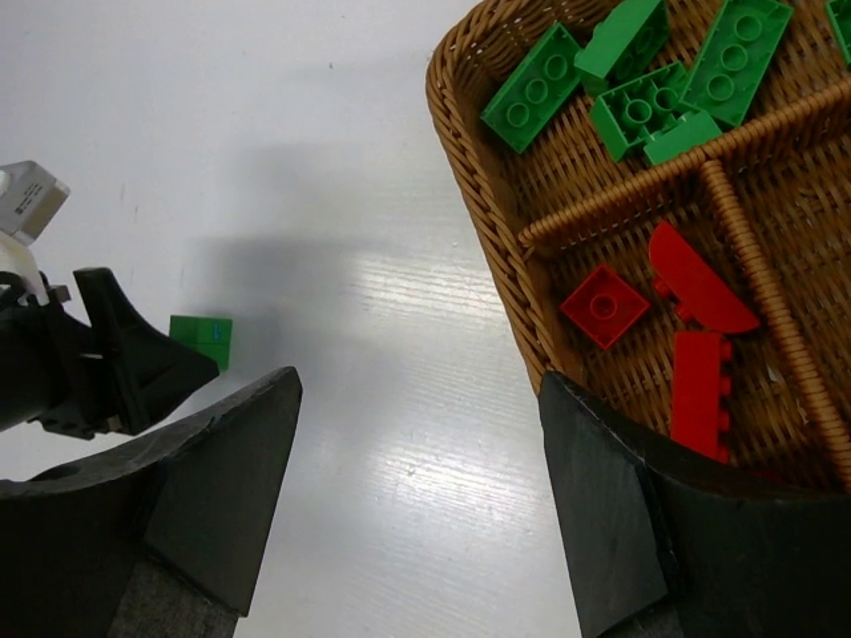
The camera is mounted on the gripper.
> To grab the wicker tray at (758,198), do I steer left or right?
right
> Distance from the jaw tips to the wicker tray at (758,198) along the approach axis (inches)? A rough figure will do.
5in
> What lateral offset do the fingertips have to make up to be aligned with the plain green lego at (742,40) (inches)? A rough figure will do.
right 6in
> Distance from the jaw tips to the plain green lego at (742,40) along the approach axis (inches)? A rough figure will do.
7in
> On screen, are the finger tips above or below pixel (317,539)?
above
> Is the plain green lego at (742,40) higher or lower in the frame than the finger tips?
higher
